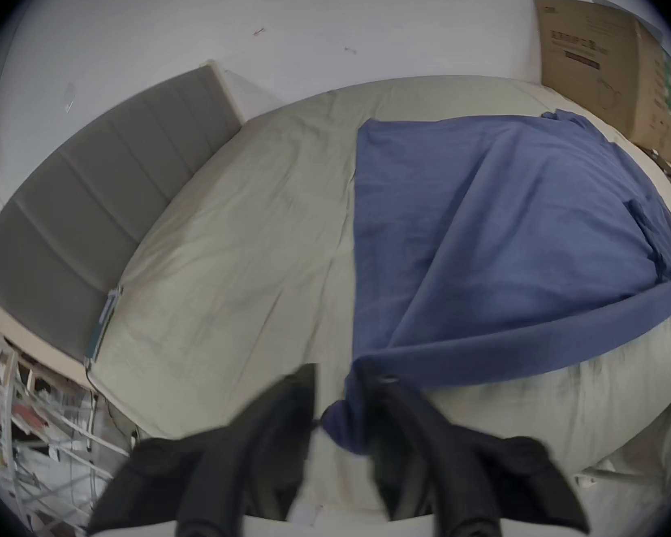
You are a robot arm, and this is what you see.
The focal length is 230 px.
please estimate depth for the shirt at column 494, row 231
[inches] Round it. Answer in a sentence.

Measured from the camera, the shirt at column 494, row 231 is 7 in away.

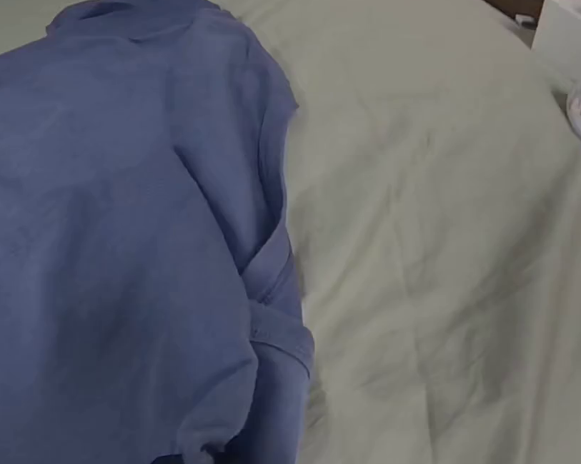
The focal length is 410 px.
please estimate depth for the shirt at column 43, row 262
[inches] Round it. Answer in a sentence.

Measured from the camera, the shirt at column 43, row 262 is 7 in away.

